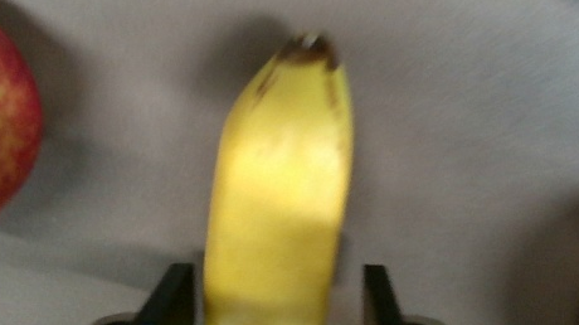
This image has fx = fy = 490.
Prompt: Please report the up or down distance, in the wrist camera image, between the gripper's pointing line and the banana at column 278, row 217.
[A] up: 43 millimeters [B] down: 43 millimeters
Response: [A]

